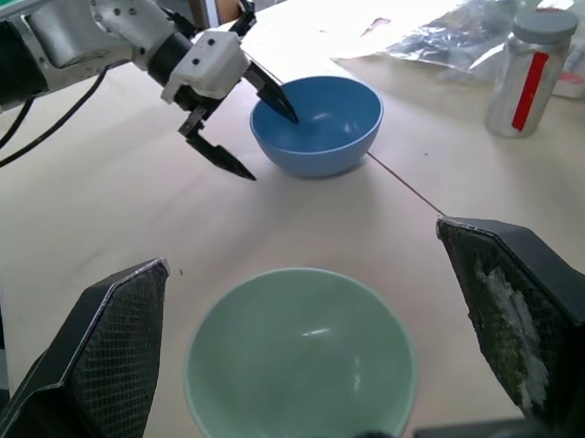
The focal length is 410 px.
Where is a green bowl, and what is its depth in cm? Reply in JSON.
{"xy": [298, 358], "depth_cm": 27.5}
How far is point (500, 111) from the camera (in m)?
0.418
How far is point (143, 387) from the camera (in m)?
0.080
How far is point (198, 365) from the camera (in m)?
0.247
